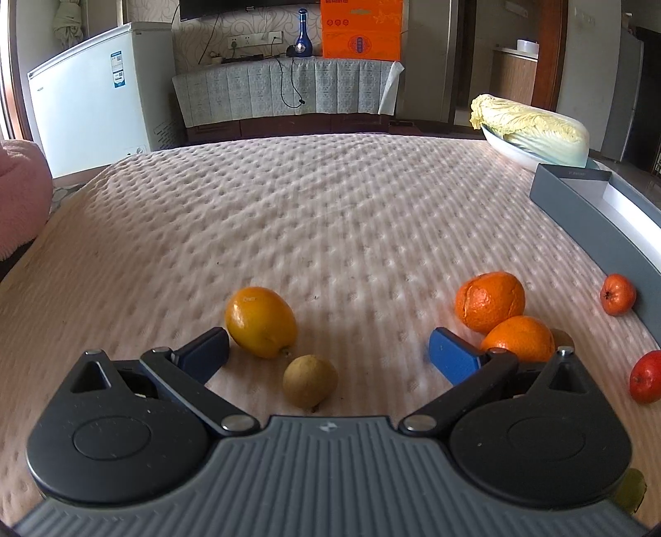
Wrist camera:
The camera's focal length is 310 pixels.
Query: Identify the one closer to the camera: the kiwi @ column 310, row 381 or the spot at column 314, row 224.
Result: The kiwi @ column 310, row 381 is nearer.
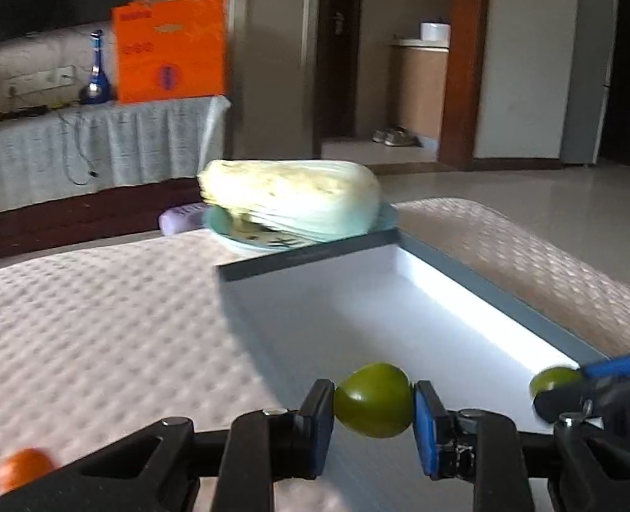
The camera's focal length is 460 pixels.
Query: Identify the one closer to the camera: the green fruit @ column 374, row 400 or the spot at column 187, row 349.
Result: The green fruit @ column 374, row 400 is nearer.
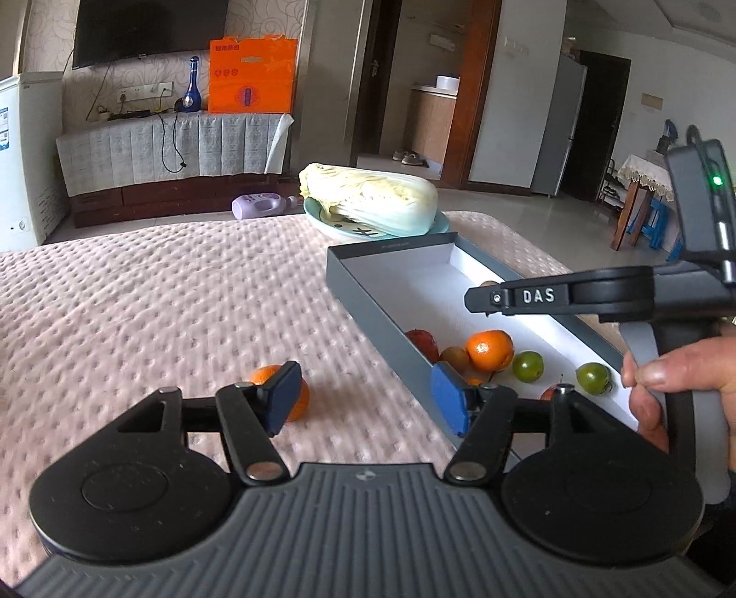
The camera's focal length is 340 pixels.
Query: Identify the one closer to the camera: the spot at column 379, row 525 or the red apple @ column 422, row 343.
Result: The spot at column 379, row 525 is nearer.
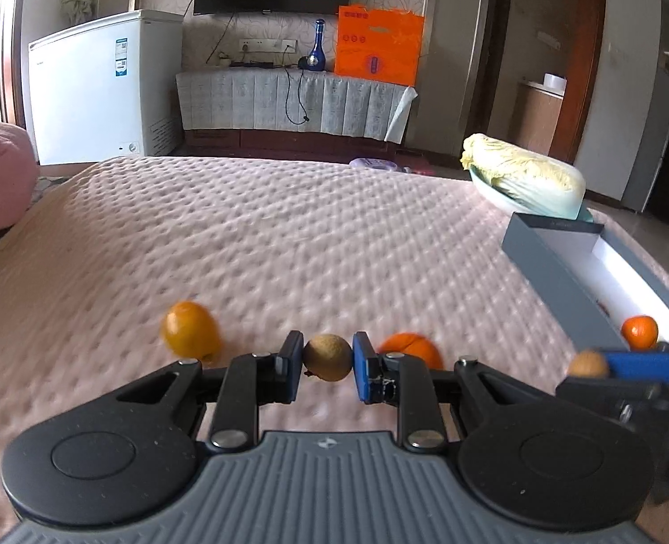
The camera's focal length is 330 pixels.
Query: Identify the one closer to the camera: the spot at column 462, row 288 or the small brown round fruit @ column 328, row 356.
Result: The small brown round fruit @ column 328, row 356 is nearer.
